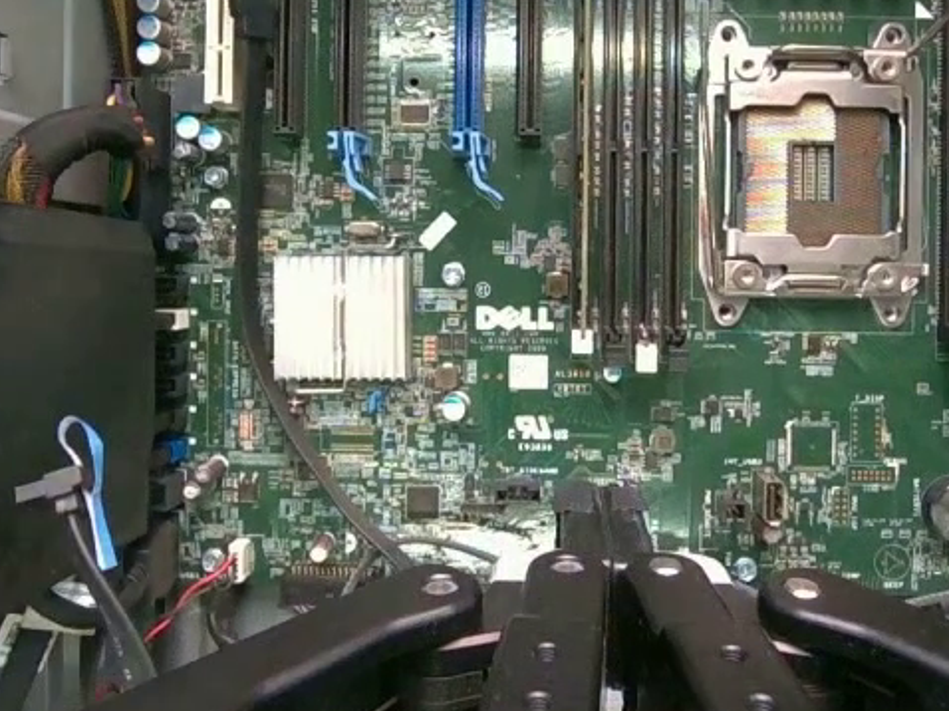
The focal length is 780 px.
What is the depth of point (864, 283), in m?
0.26
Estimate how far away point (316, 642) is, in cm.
8.7
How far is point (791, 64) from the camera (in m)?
0.26
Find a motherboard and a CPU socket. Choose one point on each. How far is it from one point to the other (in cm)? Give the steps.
Motherboard: at (634, 203), depth ≈ 26.3 cm
CPU socket: at (811, 130), depth ≈ 26.2 cm
Offset across the image ≈ 6.4 cm
Depth offset = 26.3 - 26.2 = 0.1 cm
Straight-line distance = sqrt(offset across the image^2 + depth offset^2) = sqrt(6.4^2 + 0.1^2) = 6.4 cm
